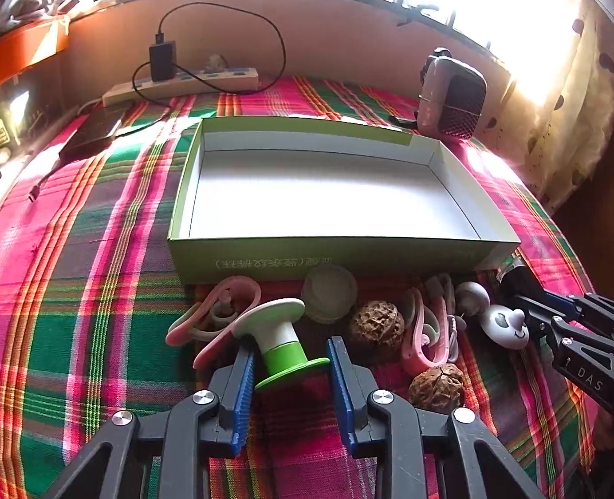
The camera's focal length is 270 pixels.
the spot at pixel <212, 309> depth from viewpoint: 118 millimetres
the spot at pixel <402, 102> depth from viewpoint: 480 millimetres
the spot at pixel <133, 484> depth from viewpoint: 40 millimetres
